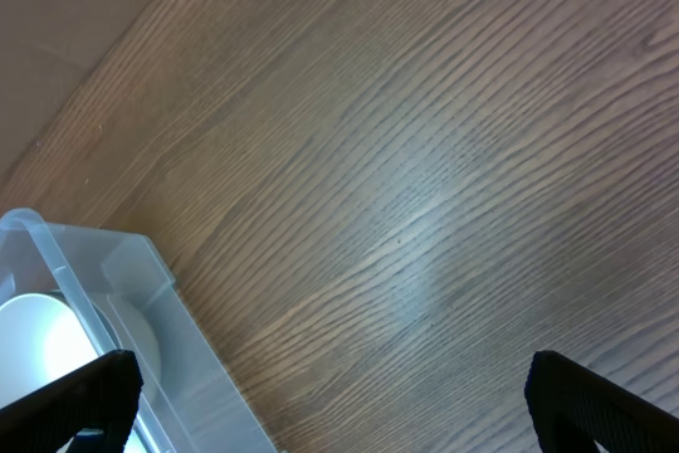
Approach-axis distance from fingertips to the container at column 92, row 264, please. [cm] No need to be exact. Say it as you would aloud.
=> twenty-four centimetres
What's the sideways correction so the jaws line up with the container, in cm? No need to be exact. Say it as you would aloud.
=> left: twenty-one centimetres
